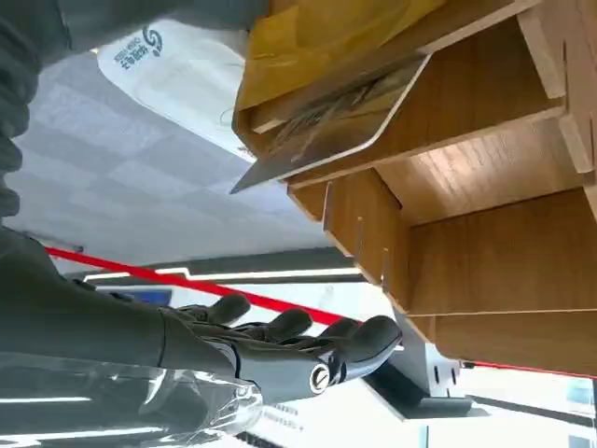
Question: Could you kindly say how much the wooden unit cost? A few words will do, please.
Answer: Can't tell from the photo.

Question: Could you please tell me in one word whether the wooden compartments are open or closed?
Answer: Open

Question: What's the range from the camera to the yellow packet at pixel (334, 28)? A rough figure will do.
Answer: about 13 cm

Question: The spot at pixel (334, 127) closer than 7 cm to the lens?
Answer: nope

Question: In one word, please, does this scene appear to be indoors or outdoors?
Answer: Indoors

